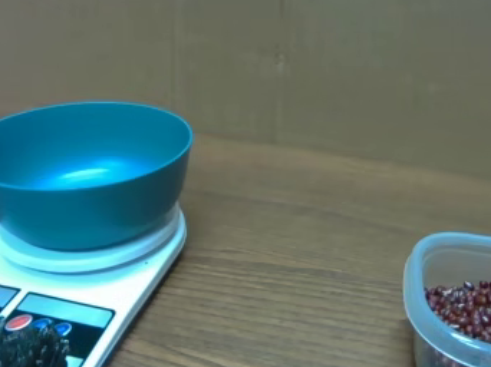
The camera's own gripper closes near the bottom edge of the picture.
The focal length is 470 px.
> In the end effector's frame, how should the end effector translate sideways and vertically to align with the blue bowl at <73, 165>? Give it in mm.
Left 203 millimetres and down 93 millimetres
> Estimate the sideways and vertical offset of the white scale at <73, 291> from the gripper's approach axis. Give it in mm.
Left 154 millimetres and down 134 millimetres
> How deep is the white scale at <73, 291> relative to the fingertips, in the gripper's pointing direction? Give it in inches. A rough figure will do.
About 8 inches
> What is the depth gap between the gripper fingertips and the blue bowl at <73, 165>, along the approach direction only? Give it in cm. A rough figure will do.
About 32 centimetres
